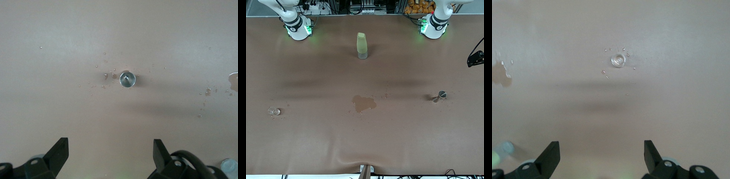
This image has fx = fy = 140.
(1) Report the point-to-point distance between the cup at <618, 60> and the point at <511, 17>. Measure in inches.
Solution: 19.7 in
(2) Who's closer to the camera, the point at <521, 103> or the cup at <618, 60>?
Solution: The cup at <618, 60>
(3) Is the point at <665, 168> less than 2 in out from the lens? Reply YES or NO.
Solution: NO
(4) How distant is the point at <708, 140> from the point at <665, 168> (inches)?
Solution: 24.9 in
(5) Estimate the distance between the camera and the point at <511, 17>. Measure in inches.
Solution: 24.1 in
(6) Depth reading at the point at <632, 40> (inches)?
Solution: 22.1 in
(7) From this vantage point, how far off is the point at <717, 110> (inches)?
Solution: 22.3 in
